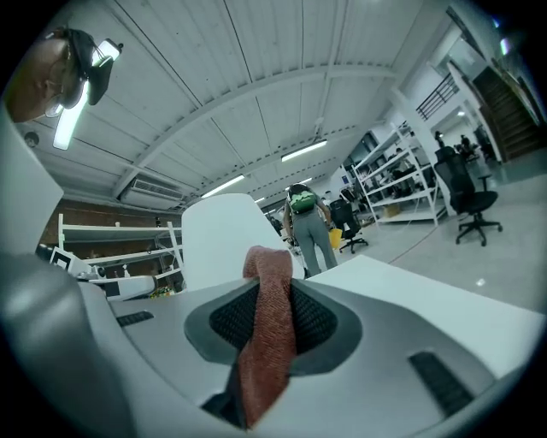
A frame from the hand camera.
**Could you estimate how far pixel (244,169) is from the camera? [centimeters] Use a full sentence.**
Seen from the camera, pixel (244,169) lies at a depth of 334.4 centimeters.

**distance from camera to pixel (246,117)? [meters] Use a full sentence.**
Pixel (246,117) has a depth from the camera of 1.851 meters.

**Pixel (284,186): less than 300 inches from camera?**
Yes.

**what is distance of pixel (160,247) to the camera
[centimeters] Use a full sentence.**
Pixel (160,247) appears at a camera distance of 244.0 centimeters.

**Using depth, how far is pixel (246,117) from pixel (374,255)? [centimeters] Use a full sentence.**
The actual distance between pixel (246,117) and pixel (374,255) is close to 326.2 centimeters.

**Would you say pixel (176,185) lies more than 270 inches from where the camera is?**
No.

